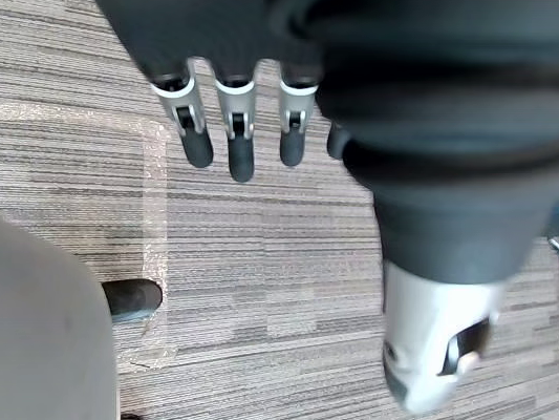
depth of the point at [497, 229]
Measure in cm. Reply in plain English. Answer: The point at [497, 229] sits 6.3 centimetres from the camera.
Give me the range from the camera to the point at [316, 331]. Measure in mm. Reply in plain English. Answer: The estimated depth of the point at [316, 331] from the camera is 654 millimetres.
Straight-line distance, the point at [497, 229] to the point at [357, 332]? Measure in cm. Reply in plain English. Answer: The 3D distance between the point at [497, 229] and the point at [357, 332] comes to 69.4 centimetres.
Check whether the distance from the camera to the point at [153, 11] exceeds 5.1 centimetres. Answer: yes
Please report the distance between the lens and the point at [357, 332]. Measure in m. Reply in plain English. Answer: From where the picture was taken, the point at [357, 332] is about 0.691 metres away.
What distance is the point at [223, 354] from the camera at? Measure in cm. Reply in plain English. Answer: The z-distance from the camera to the point at [223, 354] is 57.8 centimetres.
